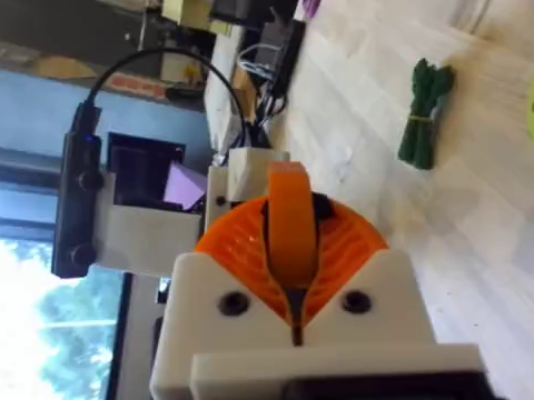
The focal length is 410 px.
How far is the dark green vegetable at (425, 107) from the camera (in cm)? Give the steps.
Actual size ≈ 9.4 cm
Edge pixels: (411, 165), (436, 66)
Size in the image = sqrt((436 - 411)^2 + (165 - 66)^2) = 102 px
Distance = focal length * actual size / size in the image = 410 * 9.4 / 102 = 37.8 cm
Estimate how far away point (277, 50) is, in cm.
95.9
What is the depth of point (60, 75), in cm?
315.0
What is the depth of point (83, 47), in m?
3.477
